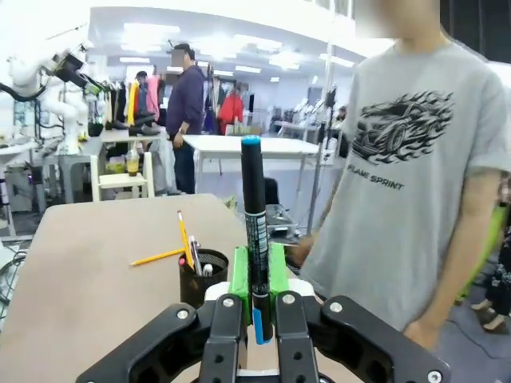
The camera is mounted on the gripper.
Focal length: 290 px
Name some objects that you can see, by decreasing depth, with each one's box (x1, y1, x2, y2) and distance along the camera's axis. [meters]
1. white table: [274, 121, 319, 141]; 5.628 m
2. red jacket: [219, 93, 244, 135]; 5.354 m
3. yellow garment: [126, 82, 138, 124]; 3.642 m
4. white table: [100, 128, 166, 144]; 2.115 m
5. white table: [184, 135, 319, 203]; 2.028 m
6. white chair: [90, 152, 155, 202]; 1.807 m
7. white table: [0, 140, 37, 242]; 1.611 m
8. black mesh pen holder: [179, 249, 228, 309]; 0.424 m

